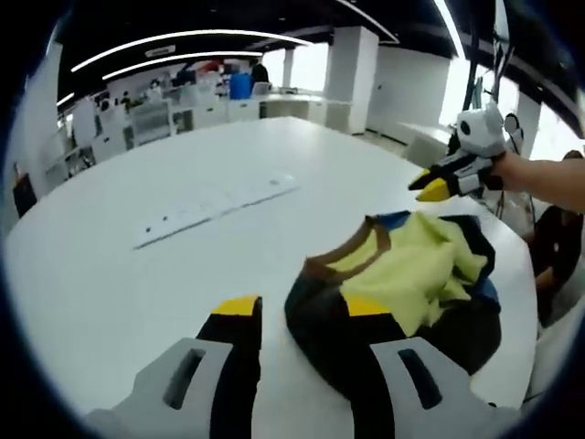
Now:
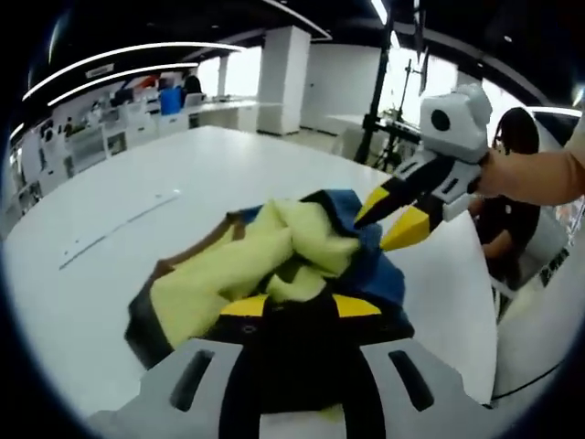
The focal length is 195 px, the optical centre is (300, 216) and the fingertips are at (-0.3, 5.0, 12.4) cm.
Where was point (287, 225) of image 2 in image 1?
[448, 240]
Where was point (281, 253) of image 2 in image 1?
[453, 264]
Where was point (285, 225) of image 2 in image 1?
[445, 240]
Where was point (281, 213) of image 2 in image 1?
[438, 229]
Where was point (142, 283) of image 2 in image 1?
[289, 281]
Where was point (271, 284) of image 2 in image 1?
[446, 289]
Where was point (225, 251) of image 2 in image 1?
[403, 257]
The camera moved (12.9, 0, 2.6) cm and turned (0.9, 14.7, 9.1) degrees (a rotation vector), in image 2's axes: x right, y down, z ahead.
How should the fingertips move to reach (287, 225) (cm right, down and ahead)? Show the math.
Same point in image 1: (448, 240)
Lens distortion: too large to triangulate
Depth by eye ≈ 17.6 cm
Right of the camera = (x − centre x) × depth ÷ focal length = (287 − 300) × 17.6 ÷ 195 = -1.2 cm
Down from the camera = (y − centre y) × depth ÷ focal length = (225 − 216) × 17.6 ÷ 195 = 0.8 cm
From the fingertips = (right, down, depth) − fingertips = (-1.2, 0.8, 17.6) − (-0.3, 5.0, 12.4) = (-0.9, -4.2, 5.2) cm
Between the fingers? no
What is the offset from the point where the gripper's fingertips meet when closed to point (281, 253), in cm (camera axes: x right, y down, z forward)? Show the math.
Same point in image 1: (453, 264)
Lens distortion: too large to triangulate
Depth by eye ≈ 15.1 cm
Right of the camera = (x − centre x) × depth ÷ focal length = (281 − 300) × 15.1 ÷ 195 = -1.5 cm
Down from the camera = (y − centre y) × depth ÷ focal length = (253 − 216) × 15.1 ÷ 195 = 2.9 cm
From the fingertips = (right, down, depth) − fingertips = (-1.5, 2.9, 15.1) − (-0.3, 5.0, 12.4) = (-1.2, -2.1, 2.7) cm
Between the fingers? no
